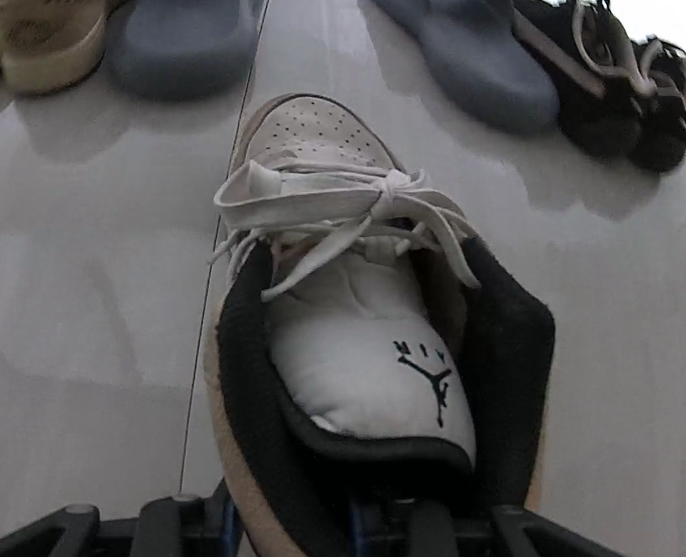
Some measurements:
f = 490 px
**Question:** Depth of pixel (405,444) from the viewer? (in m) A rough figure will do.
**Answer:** 0.10 m.

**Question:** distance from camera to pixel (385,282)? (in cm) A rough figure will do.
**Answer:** 14 cm.

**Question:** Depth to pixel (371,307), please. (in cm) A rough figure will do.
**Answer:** 13 cm.

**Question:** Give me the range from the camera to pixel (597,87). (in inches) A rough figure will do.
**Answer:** 13 in.

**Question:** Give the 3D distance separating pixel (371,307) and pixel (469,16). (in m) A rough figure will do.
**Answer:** 0.37 m.

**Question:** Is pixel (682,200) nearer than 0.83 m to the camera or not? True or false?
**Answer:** True.

